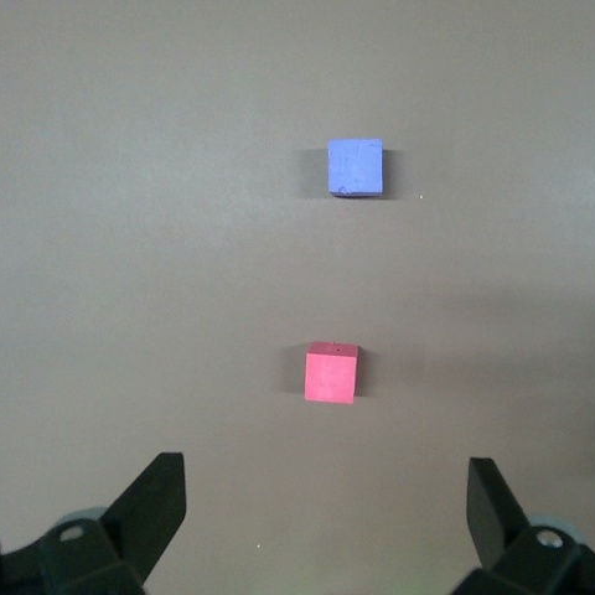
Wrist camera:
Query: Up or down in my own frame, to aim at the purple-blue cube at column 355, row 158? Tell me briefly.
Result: Needs to go up.
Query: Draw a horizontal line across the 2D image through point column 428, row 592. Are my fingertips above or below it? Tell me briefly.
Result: In the 2D image, the fingertips are above point column 428, row 592.
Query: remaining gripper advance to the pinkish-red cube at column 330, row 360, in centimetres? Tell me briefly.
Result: Approx. 40.9cm.
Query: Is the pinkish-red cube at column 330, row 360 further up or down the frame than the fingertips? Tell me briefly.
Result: The pinkish-red cube at column 330, row 360 is further up in the frame.
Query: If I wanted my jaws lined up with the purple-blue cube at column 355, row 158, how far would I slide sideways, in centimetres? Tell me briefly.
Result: About 0.7cm to the right.
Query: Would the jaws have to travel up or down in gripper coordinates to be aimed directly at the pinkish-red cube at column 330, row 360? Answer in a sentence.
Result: Shift down.
